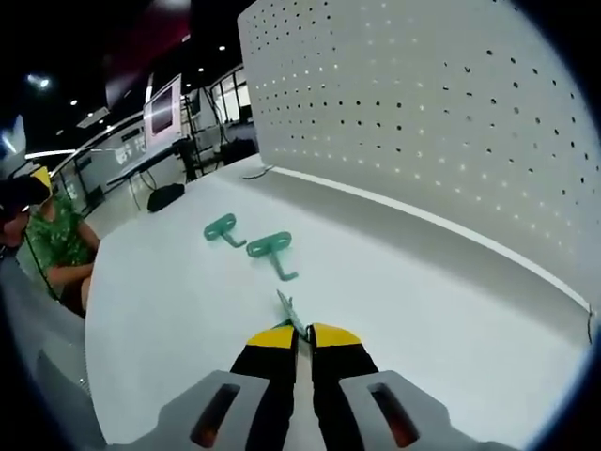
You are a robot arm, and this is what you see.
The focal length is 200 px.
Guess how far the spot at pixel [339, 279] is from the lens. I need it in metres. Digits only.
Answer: 0.16
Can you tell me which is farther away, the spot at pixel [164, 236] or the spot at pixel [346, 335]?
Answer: spot at pixel [164, 236]
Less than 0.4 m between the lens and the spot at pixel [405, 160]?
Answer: Yep
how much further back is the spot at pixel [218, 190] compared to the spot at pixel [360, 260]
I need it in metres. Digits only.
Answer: 0.19
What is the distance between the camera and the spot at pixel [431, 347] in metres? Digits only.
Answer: 0.10
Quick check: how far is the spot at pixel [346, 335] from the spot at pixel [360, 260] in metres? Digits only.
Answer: 0.09
